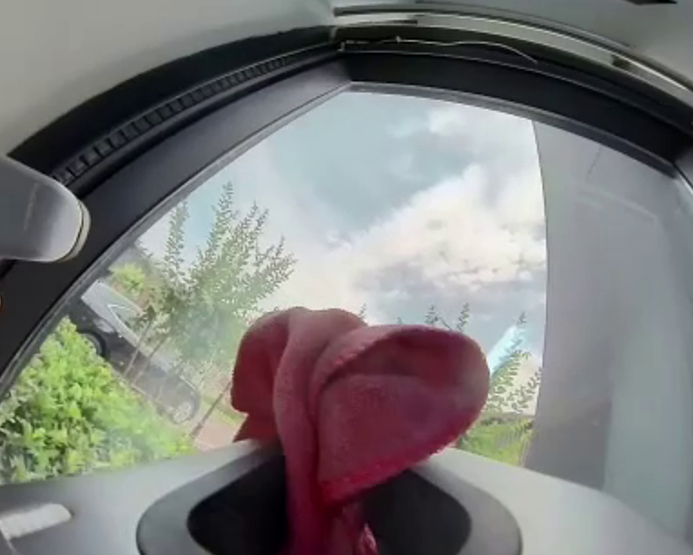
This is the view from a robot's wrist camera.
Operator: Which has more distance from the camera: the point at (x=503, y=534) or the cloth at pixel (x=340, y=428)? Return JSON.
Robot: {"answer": "cloth at pixel (x=340, y=428)"}
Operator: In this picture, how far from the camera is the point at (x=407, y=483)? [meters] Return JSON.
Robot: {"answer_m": 0.067}
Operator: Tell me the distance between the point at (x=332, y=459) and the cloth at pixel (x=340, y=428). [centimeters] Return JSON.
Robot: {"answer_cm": 1.0}
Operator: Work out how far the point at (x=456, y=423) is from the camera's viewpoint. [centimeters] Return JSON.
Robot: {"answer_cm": 7.0}
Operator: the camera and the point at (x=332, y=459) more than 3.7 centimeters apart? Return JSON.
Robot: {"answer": true}
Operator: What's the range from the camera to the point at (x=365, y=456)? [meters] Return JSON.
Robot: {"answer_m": 0.070}
